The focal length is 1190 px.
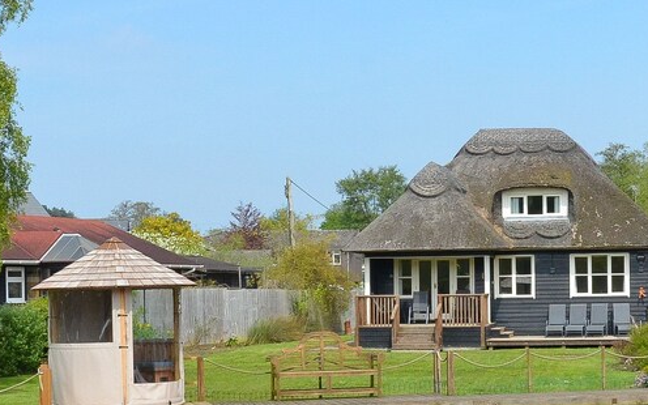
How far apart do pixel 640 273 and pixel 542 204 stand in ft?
13.2

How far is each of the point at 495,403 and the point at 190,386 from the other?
7251 millimetres

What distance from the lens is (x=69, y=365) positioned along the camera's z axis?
70.6 ft

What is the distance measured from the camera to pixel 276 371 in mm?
23334

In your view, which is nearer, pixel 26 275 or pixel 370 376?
pixel 370 376

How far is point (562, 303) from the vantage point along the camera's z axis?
38.2m

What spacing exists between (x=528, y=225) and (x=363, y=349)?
23.9 ft

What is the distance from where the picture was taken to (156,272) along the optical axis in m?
21.4

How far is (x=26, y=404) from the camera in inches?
926

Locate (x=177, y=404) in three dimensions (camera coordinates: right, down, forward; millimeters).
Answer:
(-2721, 3761, 22319)

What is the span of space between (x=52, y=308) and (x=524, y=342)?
730 inches

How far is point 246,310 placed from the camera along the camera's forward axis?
41.6 metres

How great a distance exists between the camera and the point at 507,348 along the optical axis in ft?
120

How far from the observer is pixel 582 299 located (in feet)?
126

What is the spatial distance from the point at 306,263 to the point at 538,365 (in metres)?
17.2

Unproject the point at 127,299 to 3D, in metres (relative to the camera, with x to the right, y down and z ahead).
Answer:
(-3.49, 1.76, 21.68)

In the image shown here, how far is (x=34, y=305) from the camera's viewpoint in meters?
33.1

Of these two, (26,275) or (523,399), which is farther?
(26,275)

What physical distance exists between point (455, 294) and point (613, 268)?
5395 mm

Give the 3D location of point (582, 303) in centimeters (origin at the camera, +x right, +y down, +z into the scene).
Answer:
(837, 328, 3809)
